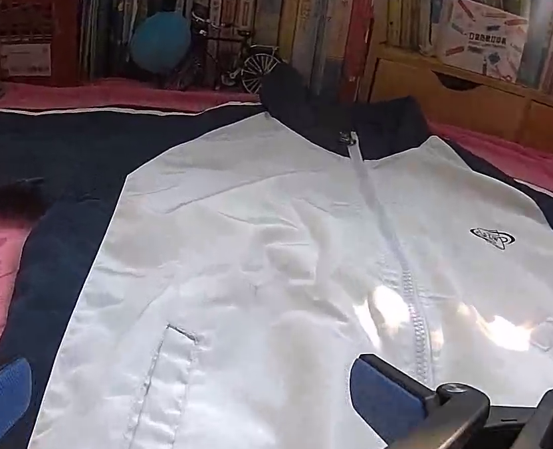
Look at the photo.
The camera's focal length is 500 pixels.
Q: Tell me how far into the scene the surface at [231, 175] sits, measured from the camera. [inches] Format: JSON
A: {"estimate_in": 15.5}
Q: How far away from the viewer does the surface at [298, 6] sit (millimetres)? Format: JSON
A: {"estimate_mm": 607}
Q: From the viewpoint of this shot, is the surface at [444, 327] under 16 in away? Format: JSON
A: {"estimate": true}
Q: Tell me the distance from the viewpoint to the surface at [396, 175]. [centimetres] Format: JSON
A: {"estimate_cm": 46.6}
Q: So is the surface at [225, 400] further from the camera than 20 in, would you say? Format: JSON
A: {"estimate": false}
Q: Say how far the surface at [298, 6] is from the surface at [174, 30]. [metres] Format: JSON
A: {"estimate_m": 0.171}
